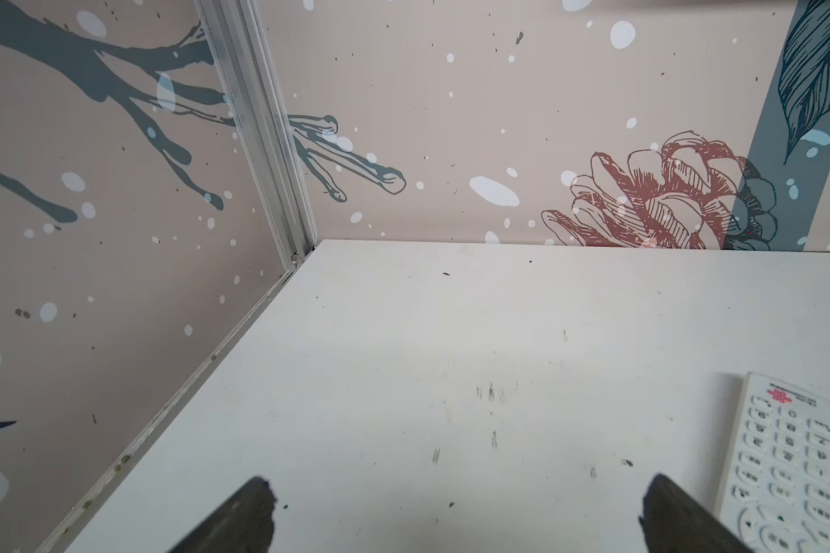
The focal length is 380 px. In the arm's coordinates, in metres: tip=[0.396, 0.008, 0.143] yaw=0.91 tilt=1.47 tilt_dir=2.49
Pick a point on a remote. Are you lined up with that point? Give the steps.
Remote: at (778, 504)
Spot straight below the gripper: below the image
Gap right in the image ≈ 0.167 m
Gap up in the image ≈ 0.054 m
Image right, in the arm's axes = (cos(yaw), sin(yaw)) = (cos(0.91), sin(0.91)) = (0.614, 0.790)
Image up, in the arm's axes = (-sin(yaw), cos(yaw)) = (-0.790, 0.614)
Move = gap right × image right + gap up × image up = 0.167 × (0.614, 0.790) + 0.054 × (-0.790, 0.614) = (0.060, 0.165) m
New position = tip + move = (0.396, 0.008) + (0.060, 0.165) = (0.456, 0.173) m
Length of the move = √(0.060² + 0.165²) = 0.176 m
Lined up (within 0.02 m)? 0.176 ≥ 0.02, so no
